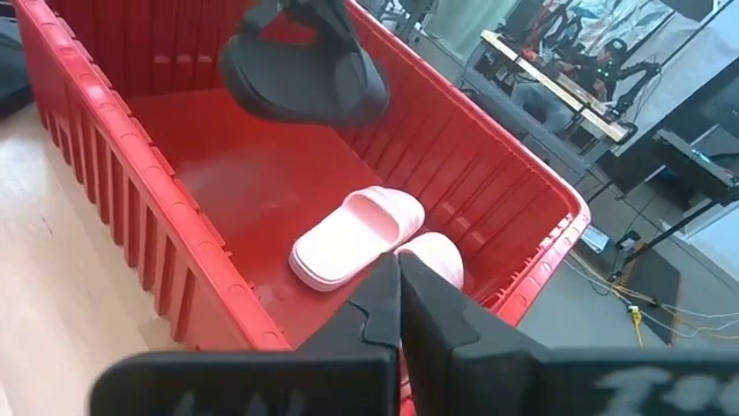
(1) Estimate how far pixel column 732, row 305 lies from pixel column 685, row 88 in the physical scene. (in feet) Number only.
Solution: 7.2
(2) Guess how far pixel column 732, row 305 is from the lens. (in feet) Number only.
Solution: 11.4
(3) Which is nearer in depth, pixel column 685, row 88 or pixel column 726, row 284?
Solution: pixel column 685, row 88
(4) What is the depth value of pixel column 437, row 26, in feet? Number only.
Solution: 16.2
